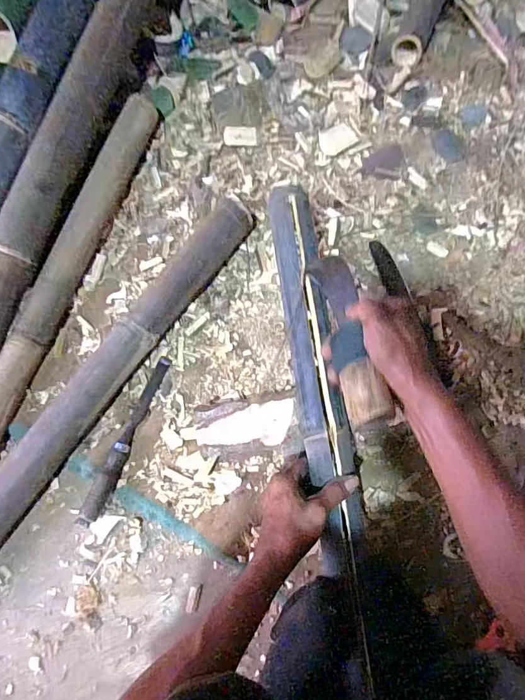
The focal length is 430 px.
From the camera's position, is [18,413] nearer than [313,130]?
Yes

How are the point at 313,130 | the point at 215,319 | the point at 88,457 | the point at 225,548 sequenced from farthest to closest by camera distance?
1. the point at 313,130
2. the point at 215,319
3. the point at 88,457
4. the point at 225,548

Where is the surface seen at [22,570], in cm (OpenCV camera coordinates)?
(-32.1, 30.3, 56.8)

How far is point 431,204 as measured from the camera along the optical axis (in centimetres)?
70.3

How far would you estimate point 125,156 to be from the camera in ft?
2.427

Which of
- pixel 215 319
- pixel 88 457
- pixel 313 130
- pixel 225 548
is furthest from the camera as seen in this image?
pixel 313 130

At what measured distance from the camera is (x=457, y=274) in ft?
2.159

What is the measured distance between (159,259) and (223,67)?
1.163ft

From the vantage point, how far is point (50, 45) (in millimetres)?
716

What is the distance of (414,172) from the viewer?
0.725 meters

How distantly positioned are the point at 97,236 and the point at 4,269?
0.485 ft

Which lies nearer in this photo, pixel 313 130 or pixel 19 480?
pixel 19 480

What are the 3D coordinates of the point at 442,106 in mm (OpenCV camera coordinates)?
(304, -391, 756)

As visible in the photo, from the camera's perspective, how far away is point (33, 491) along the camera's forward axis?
573 mm

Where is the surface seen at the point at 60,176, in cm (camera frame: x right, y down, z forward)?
(-27.5, -23.0, 67.6)

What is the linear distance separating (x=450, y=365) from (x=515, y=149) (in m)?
0.391

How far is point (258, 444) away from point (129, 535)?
21.8 centimetres

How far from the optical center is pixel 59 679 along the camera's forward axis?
51.5 cm

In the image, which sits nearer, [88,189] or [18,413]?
[18,413]

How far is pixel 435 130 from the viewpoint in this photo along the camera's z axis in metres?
0.746

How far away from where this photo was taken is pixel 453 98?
2.484 feet

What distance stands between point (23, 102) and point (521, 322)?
30.57 inches

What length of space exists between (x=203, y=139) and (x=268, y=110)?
0.116 meters
